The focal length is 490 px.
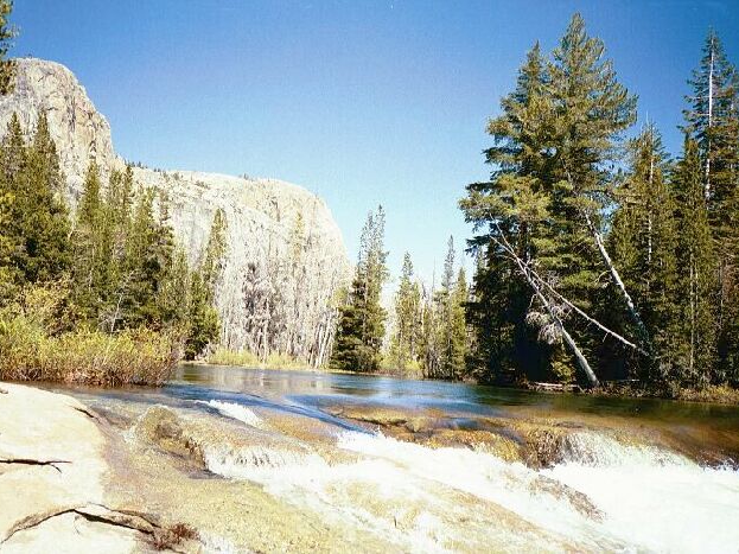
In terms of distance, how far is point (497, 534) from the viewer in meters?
6.65

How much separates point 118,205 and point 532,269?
61294 mm

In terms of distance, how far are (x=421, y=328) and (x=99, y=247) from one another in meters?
48.6

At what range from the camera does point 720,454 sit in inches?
518

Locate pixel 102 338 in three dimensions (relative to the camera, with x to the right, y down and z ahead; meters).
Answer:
(-9.34, 2.16, 16.73)

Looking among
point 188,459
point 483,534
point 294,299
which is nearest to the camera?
point 483,534

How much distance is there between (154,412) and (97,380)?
8106mm

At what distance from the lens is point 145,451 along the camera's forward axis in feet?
25.3

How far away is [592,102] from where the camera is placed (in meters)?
27.9

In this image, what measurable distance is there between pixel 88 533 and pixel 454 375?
47868mm

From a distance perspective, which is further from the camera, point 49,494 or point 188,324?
point 188,324

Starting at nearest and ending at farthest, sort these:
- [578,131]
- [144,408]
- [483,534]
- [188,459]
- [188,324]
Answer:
1. [483,534]
2. [188,459]
3. [144,408]
4. [578,131]
5. [188,324]

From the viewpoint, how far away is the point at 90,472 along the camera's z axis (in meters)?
6.02

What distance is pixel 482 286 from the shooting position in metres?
34.9

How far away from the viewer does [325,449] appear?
9205 mm

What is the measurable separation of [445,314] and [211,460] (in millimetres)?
62170

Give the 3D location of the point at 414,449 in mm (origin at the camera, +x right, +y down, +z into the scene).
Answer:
(1035, 3977, 11287)

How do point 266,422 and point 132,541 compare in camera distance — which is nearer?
point 132,541

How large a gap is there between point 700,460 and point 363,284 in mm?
46539

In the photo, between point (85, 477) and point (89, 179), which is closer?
point (85, 477)

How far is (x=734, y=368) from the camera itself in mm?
24873

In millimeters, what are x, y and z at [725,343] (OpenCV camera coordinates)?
(18020, 3369, 25242)

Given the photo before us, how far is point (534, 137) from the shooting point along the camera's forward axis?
30329 mm
